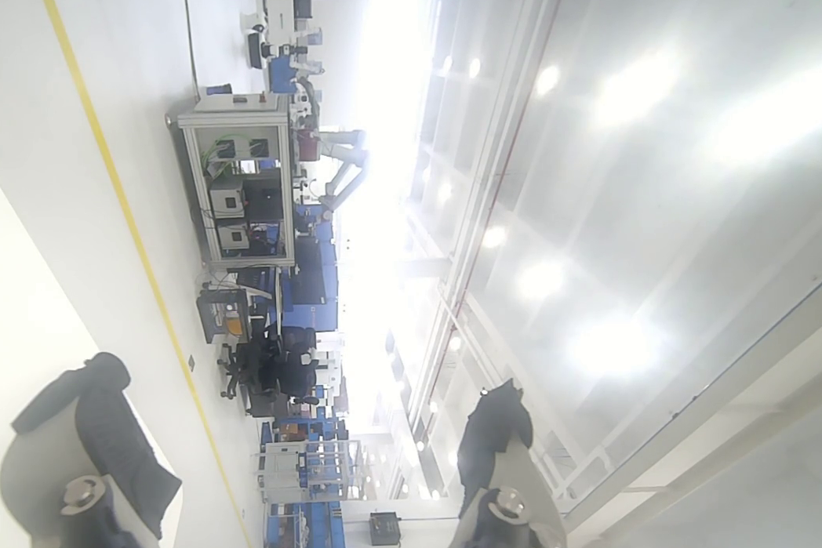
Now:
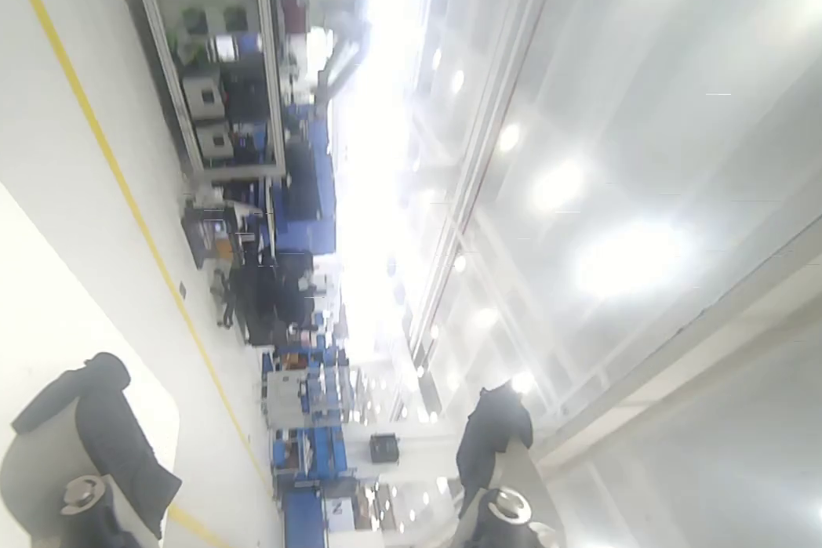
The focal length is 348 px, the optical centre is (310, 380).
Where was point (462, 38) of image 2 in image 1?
[448, 160]
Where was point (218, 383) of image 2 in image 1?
[217, 453]
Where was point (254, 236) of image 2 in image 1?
[262, 315]
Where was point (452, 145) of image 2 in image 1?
[442, 241]
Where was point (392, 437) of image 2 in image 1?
[393, 515]
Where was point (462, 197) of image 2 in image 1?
[454, 285]
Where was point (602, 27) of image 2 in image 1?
[566, 157]
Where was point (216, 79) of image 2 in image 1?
[239, 189]
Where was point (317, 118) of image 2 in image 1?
[324, 221]
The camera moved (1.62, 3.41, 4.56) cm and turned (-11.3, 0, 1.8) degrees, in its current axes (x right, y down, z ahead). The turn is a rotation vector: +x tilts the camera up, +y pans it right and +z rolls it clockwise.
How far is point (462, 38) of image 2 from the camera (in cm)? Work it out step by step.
Same point in image 1: (448, 160)
Lens distortion: small
Corrected for the turn = (448, 160) rotated by (11.3, 0, -1.8) degrees = (462, 43)
Parallax in y = 43 - 38 = 5 px, too small to triangulate
Estimated depth: about 468.1 cm
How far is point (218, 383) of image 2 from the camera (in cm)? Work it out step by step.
Same point in image 1: (217, 453)
Lens distortion: small
Corrected for the turn = (217, 453) rotated by (11.3, 0, -1.8) degrees = (220, 386)
Parallax in y = 386 - 383 = 3 px, too small to triangulate
Estimated depth: about 355.1 cm
